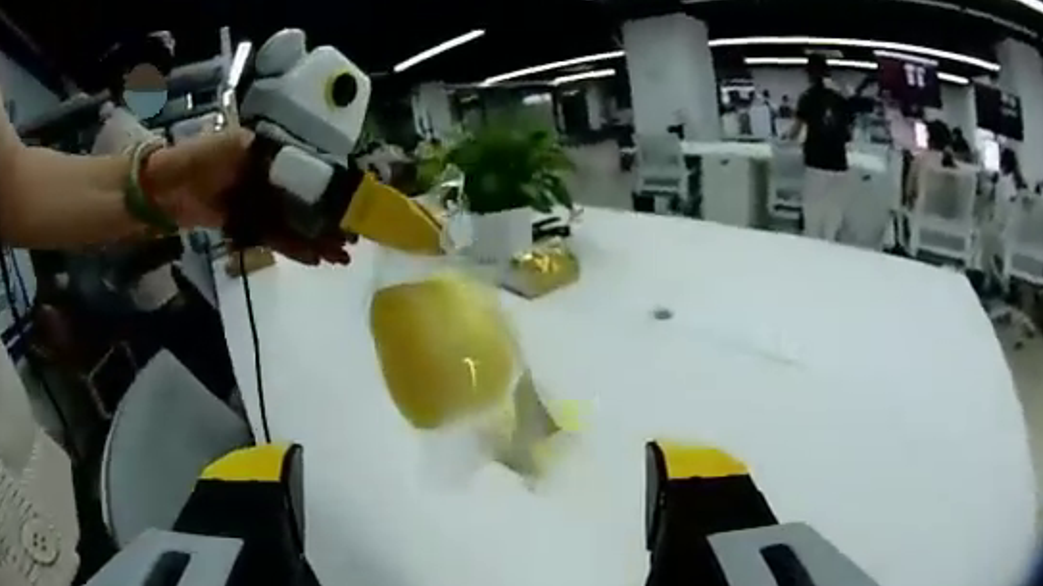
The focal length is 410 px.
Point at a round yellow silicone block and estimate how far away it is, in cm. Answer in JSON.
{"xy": [442, 335], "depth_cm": 17.9}
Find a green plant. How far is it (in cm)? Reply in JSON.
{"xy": [515, 166], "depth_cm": 86.6}
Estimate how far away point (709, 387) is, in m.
0.43
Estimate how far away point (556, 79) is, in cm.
514.4
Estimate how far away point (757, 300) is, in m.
0.59
